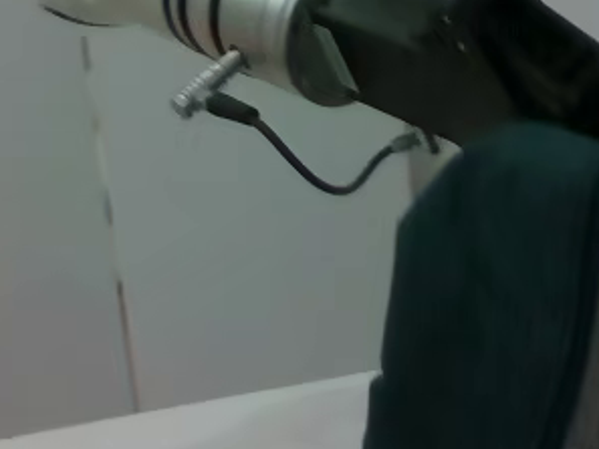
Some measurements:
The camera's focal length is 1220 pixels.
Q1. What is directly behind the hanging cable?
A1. A pale grey wall or panel is behind it.

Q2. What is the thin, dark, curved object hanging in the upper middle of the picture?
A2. It is a dark cable with a connector at its end.

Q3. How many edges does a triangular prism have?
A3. Nine edges

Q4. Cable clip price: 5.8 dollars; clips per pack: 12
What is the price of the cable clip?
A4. The cable clip costs 5.8 dollars.

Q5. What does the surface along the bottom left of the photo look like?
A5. It is a plain white surface that meets a pale grey wall or panel.

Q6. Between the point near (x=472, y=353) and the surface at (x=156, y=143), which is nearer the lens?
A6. the point near (x=472, y=353)

